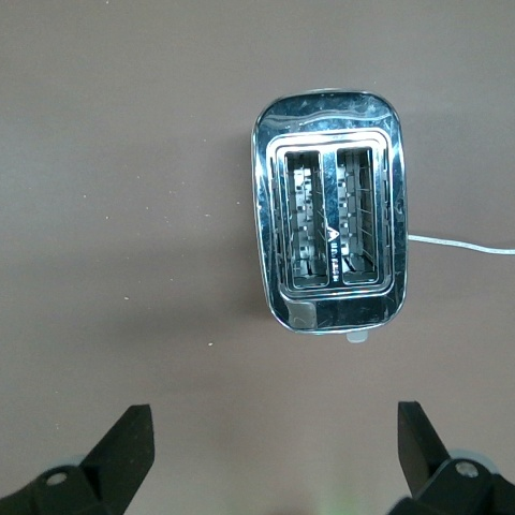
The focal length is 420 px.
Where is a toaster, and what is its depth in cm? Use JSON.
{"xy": [332, 209], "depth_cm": 42.0}
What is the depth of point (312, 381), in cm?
64.4
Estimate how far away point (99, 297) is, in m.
0.61
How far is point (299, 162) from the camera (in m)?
0.43
